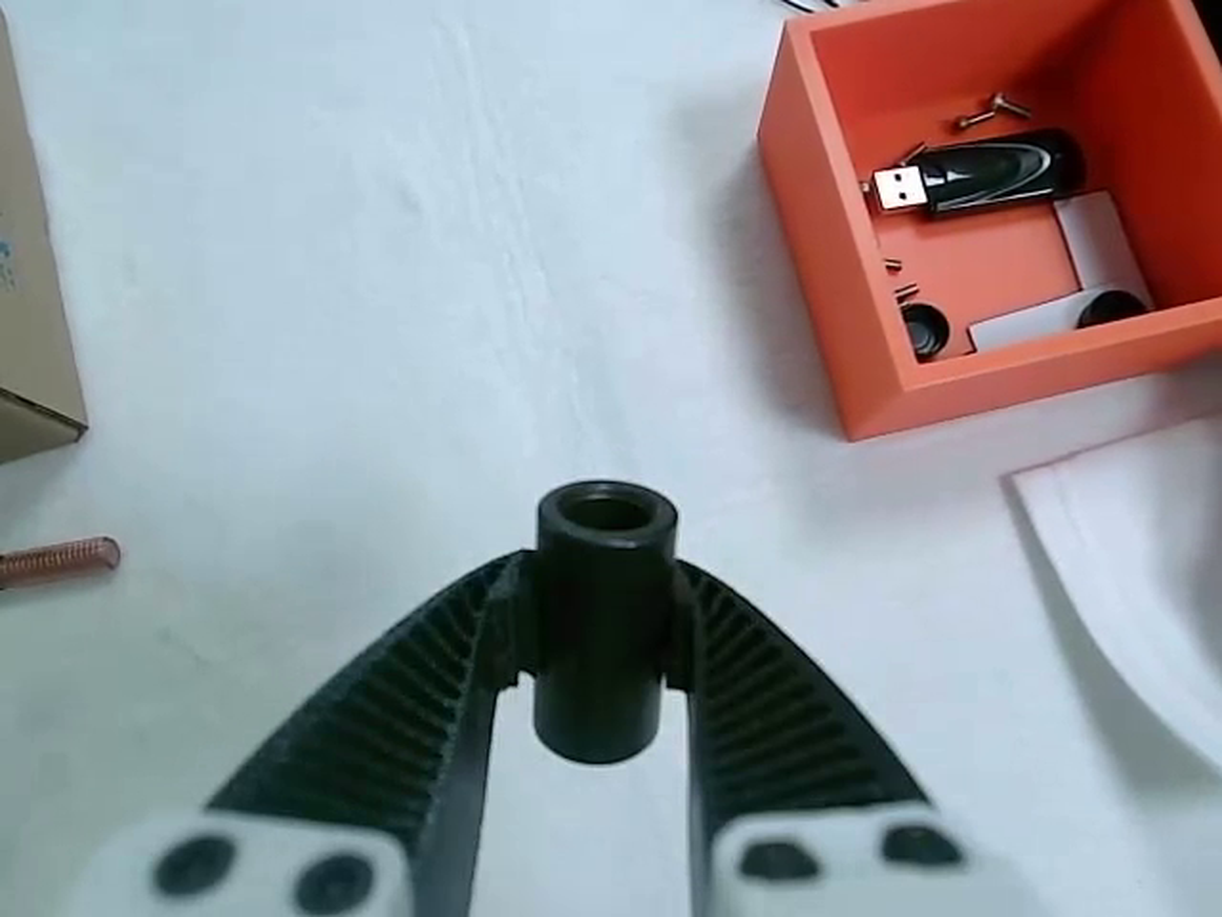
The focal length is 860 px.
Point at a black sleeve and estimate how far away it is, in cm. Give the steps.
Pixel: (606, 660)
Edges: (601, 765), (615, 483)
Span in the image = sqrt((615 - 601)^2 + (765 - 483)^2) = 282 px
Actual span: about 4.6 cm
Depth = focal length * actual span / span in the image = 860 * 4.6 / 282 = 14.0 cm
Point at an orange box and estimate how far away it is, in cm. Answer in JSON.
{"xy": [841, 249], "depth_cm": 21.3}
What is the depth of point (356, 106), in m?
0.269
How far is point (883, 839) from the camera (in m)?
0.077
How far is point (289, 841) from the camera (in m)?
0.076
